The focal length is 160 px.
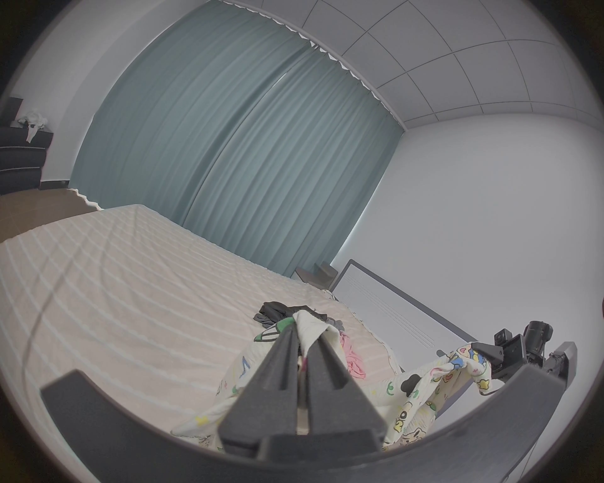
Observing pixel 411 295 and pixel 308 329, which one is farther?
pixel 411 295

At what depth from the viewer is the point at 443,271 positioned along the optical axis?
892 mm

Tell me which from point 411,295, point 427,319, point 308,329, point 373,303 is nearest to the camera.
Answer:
point 308,329

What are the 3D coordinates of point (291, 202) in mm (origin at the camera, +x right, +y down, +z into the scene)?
(-99, -400, 1645)

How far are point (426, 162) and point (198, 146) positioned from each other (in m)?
2.29

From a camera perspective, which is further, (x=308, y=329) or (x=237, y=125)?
(x=237, y=125)

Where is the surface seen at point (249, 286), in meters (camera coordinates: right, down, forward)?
(-0.313, 0.277, 0.934)

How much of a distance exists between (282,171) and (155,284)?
1409mm

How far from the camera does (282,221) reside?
1678 mm

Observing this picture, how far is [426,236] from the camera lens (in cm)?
112.4

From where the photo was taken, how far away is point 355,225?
78.41 inches

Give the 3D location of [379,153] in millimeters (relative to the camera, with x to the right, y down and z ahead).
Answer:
(1023, -1139, 1848)

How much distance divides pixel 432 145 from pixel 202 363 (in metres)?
2.50

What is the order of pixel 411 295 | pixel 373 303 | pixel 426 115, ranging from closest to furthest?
pixel 411 295 < pixel 373 303 < pixel 426 115

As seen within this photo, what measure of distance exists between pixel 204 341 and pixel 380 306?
1.23 m

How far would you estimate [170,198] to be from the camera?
1.24 metres

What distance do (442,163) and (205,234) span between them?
244.8 cm

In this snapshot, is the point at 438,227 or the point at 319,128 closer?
the point at 438,227

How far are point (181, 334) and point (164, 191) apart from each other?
143.0 centimetres

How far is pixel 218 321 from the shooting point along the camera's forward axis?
21.26 inches

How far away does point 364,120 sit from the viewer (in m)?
1.66

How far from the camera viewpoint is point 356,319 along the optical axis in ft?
3.62

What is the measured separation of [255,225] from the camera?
62.19 inches
